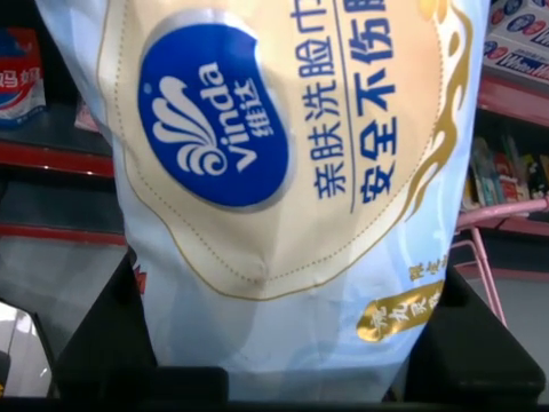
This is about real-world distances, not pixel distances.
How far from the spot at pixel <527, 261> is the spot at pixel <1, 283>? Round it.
Close to 71 inches.
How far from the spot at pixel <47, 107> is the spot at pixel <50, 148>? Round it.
Close to 3 inches.
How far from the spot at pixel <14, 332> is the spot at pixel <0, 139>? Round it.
Close to 17 inches.
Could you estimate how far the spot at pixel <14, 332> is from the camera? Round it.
Roughly 30 inches from the viewpoint.
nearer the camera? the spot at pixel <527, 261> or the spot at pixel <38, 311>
The spot at pixel <38, 311> is closer.
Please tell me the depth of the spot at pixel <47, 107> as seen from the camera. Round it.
Depth: 26 inches.
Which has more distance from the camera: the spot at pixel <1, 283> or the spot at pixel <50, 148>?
The spot at pixel <1, 283> is deeper.
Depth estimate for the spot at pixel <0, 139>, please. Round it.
Depth: 24 inches.
